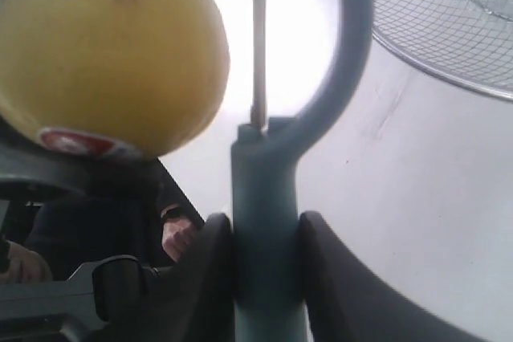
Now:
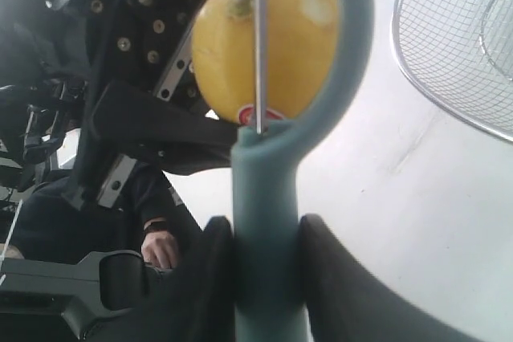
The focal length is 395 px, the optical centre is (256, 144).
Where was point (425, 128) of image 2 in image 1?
[402, 84]
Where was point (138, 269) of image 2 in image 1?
[135, 273]
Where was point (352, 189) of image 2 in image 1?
[335, 161]
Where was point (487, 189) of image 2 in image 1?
[476, 145]
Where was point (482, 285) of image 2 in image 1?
[480, 256]
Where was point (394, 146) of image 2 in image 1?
[373, 108]
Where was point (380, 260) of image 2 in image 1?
[371, 236]
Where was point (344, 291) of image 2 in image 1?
on the gripper
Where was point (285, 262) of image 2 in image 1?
on the gripper
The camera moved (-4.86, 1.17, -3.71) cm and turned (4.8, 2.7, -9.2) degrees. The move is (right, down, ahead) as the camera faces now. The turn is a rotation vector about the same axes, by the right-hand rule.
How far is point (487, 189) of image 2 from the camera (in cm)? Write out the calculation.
Same point in image 1: (476, 145)
Lens distortion: small
With the camera's turn undone = (476, 145) rotated by (-4.8, -2.7, 9.2) degrees = (448, 211)
Disparity in x = 448 − 487 = -39 px
Pixels from centre = 448 − 256 = 192 px
Depth = (focal length × move right − pixels from centre × move ahead) / disparity = (395 × (-4.86) − 192 × (-3.71)) / (-39) = (-1919.7 − (-712.32)) / (-39) = -1207.38 / (-39) = 31.0 cm
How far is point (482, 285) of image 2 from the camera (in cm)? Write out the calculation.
Same point in image 1: (480, 256)
Lens distortion: small
With the camera's turn undone = (480, 256) rotated by (-4.8, -2.7, 9.2) degrees = (439, 323)
Disparity in x = 439 − 482 = -43 px
Pixels from centre = 439 − 256 = 183 px
Depth = (focal length × move right − pixels from centre × move ahead) / disparity = (395 × (-4.86) − 183 × (-3.71)) / (-43) = (-1919.7 − (-678.93)) / (-43) = -1240.77 / (-43) = 28.9 cm
